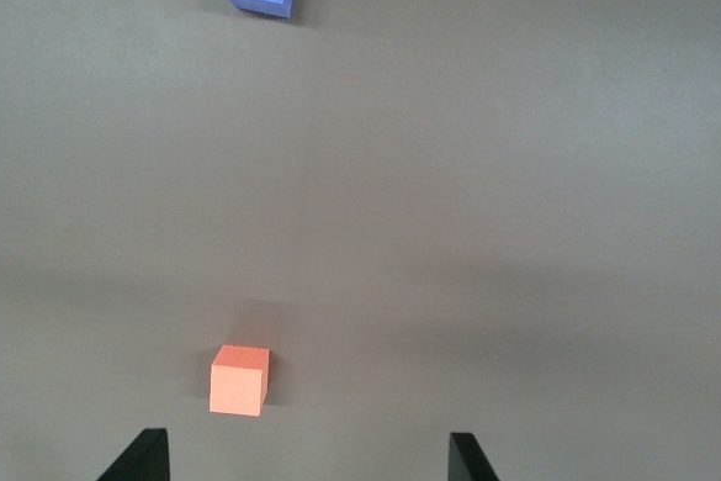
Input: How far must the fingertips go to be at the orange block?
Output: I'd put it at 16.2 inches.
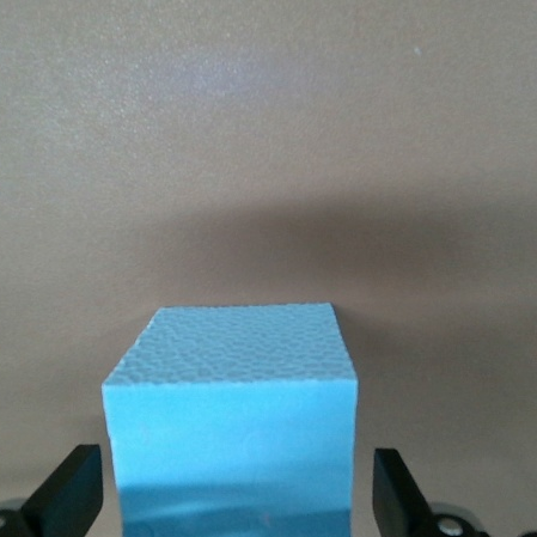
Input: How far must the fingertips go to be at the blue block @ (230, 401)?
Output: I'd put it at 2.8 inches.
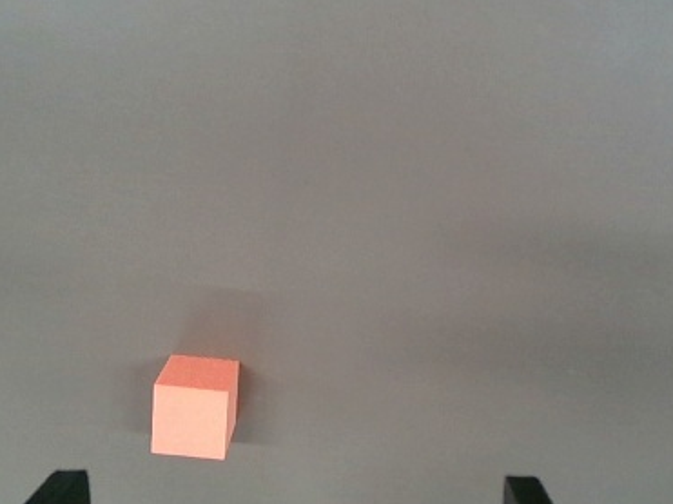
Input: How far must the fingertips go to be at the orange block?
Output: I'd put it at 16.2 inches.
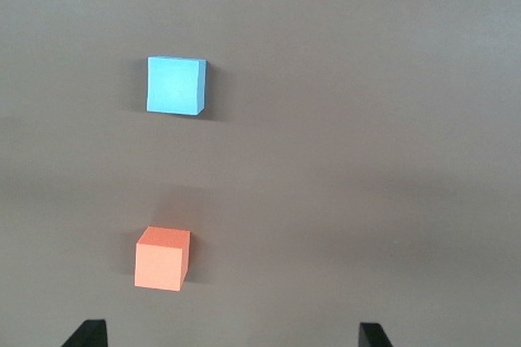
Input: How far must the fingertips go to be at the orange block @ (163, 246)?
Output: I'd put it at 15.8 inches.
